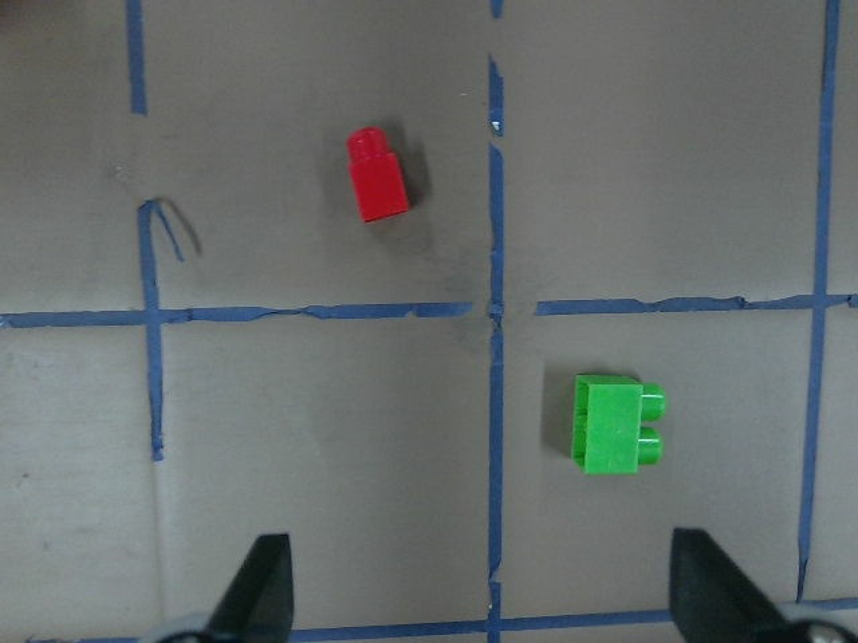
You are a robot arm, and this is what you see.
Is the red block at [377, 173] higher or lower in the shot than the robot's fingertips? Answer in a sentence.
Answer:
In the shot, the red block at [377, 173] appears higher than the robot's fingertips.
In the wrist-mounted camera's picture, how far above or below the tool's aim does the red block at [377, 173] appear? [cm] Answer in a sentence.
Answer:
For the arm to point straight at the red block at [377, 173], its up/down shift in the gripper's own frame is 12.5 cm up.
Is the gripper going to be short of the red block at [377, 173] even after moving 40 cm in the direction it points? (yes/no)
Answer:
no
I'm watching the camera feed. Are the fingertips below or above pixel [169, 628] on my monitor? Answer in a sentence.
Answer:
The fingertips appear above pixel [169, 628] in the 2D image.
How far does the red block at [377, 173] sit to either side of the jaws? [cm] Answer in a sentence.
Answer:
Lining my fingers up with the red block at [377, 173] takes a sideways move of 4.7 cm to the left.
